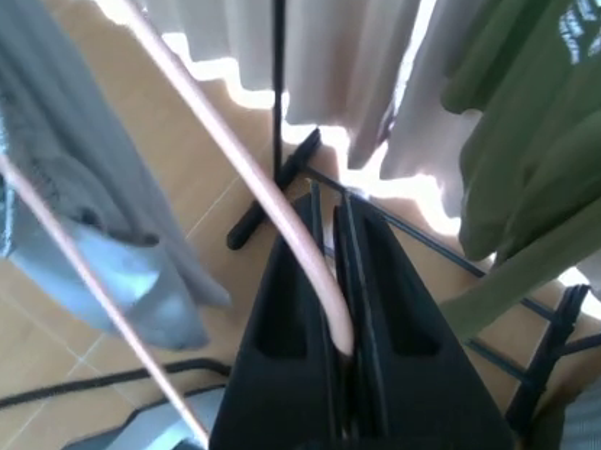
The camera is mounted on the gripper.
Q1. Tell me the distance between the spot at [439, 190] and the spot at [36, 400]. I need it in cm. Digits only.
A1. 103.8

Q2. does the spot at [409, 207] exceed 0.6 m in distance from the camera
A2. Yes.

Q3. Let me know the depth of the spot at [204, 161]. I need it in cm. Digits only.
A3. 122.8

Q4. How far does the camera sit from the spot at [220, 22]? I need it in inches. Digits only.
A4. 43.8

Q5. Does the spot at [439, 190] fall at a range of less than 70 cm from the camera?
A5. No.

